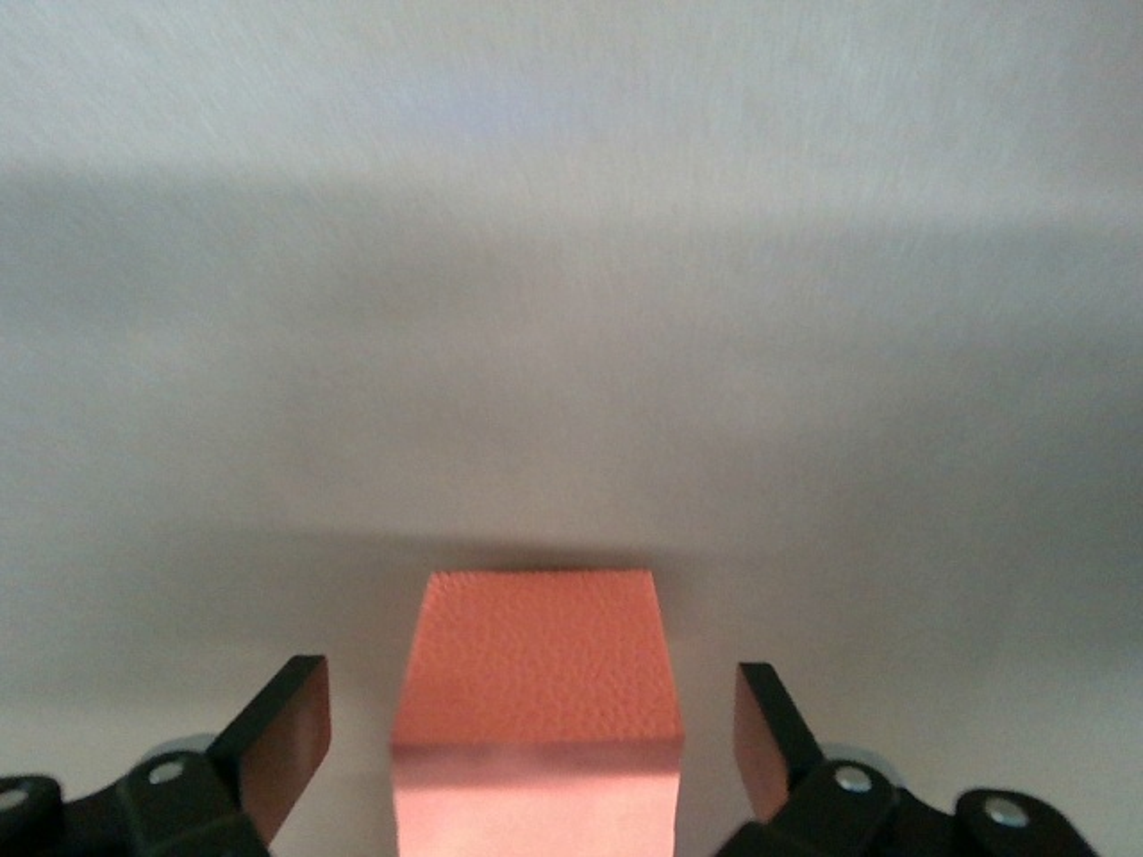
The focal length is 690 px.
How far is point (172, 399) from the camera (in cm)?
16.7
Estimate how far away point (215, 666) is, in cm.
19.7
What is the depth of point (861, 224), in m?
0.16
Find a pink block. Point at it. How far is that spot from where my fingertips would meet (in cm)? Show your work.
Where the fingertips would meet: at (533, 697), depth ≈ 16.4 cm
Pink block: at (538, 745), depth ≈ 13.4 cm
Forward = object depth - fingertip depth = 13.4 - 16.4 = -3.0 cm
Right of the fingertips ≈ 0.3 cm
Down from the fingertips ≈ -0.2 cm
Straight-line distance = √(forward² + right² + down²) = √((-3.0)² + 0.3² + (-0.2)²) = 3.0 cm
